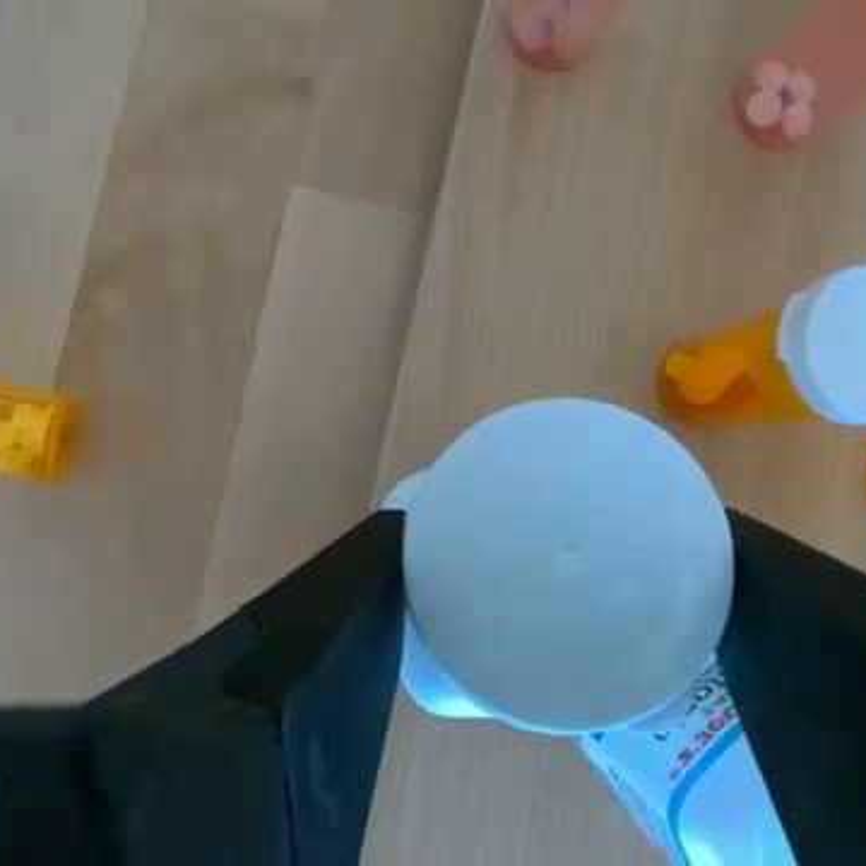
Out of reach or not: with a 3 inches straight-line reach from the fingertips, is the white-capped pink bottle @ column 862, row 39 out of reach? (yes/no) Yes.
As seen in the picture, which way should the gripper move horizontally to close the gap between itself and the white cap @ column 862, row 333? Right.
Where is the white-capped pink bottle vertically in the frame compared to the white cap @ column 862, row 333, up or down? Up.
